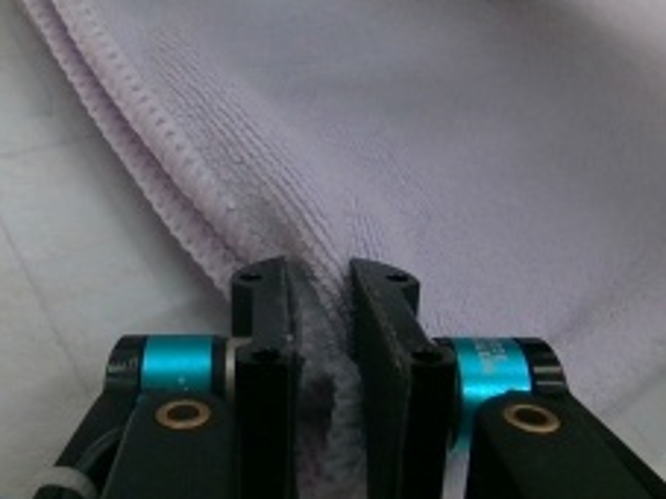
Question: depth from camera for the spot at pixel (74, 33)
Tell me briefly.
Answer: 11.0 centimetres, roughly.

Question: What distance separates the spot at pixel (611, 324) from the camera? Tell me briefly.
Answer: Roughly 14.6 centimetres.

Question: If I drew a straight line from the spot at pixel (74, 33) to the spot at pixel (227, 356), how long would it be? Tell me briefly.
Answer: About 6.9 centimetres apart.

